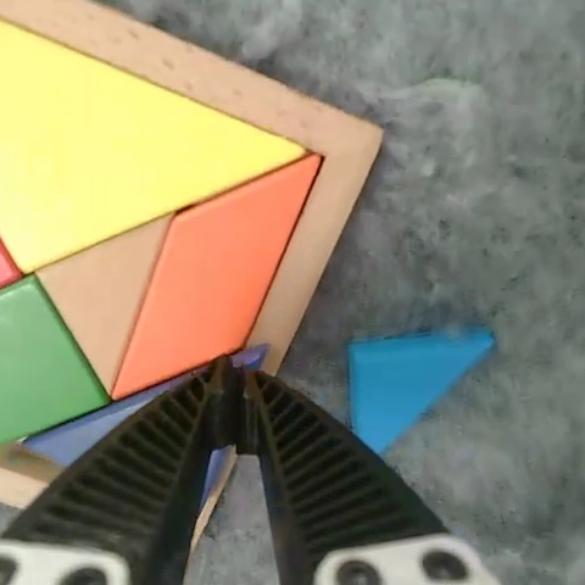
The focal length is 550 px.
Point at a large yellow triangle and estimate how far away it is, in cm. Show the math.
Location: (73, 151)
Edges: (13, 257), (97, 60)
Size in the image = √((97 - 13)² + (257 - 60)²) = 214 px
True size ≈ 4.7 cm
Depth = focal length × true size / size in the image = 550 × 4.7 / 214 = 12.1 cm
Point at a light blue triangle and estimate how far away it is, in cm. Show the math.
Location: (397, 374)
Edges: (381, 339), (436, 398)
Size in the image = √((436 - 381)² + (398 - 339)²) = 81 px
True size ≈ 2.0 cm
Depth = focal length × true size / size in the image = 550 × 2.0 / 81 = 13.6 cm
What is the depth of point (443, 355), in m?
0.136
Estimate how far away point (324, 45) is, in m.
0.121
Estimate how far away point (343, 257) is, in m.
0.135
